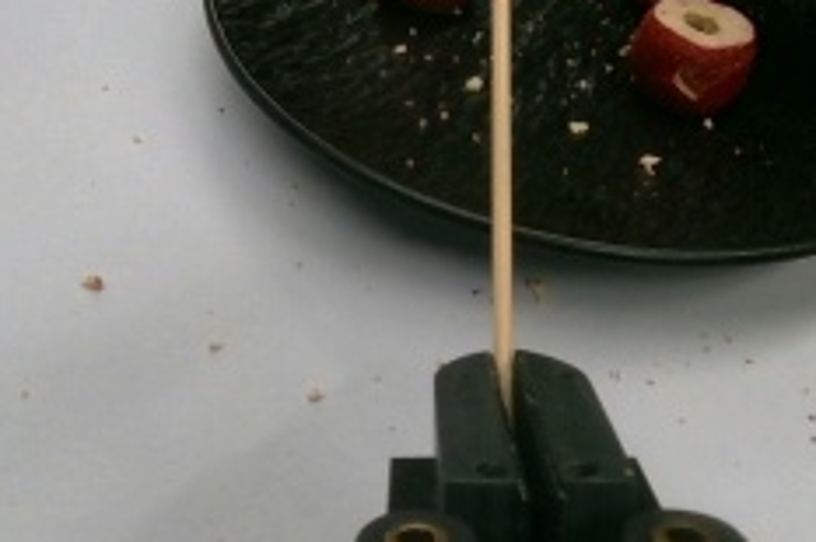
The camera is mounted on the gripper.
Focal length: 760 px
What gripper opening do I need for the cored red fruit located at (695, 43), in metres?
about 0.031 metres
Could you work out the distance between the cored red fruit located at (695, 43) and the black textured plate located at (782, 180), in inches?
about 1.6 inches
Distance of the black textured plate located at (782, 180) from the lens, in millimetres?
about 181 millimetres
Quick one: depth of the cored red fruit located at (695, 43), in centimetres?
about 18.4 centimetres
